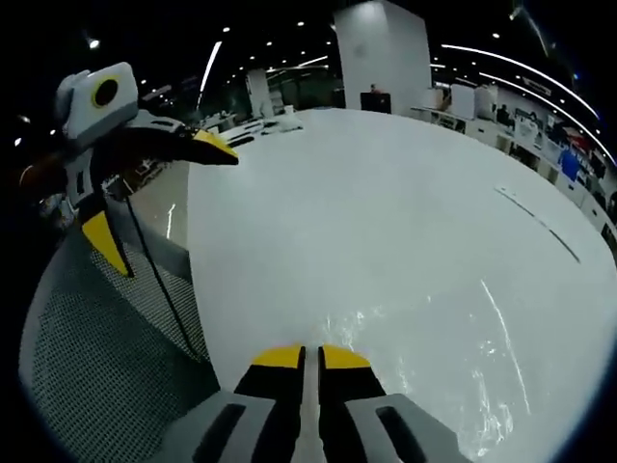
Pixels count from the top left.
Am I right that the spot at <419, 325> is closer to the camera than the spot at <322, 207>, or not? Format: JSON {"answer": true}
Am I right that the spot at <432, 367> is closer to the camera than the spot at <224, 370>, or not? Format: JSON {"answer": true}
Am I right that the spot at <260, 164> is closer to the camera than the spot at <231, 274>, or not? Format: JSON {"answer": false}
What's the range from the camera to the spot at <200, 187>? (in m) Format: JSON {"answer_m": 0.447}
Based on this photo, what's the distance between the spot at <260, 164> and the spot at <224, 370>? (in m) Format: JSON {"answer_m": 0.475}
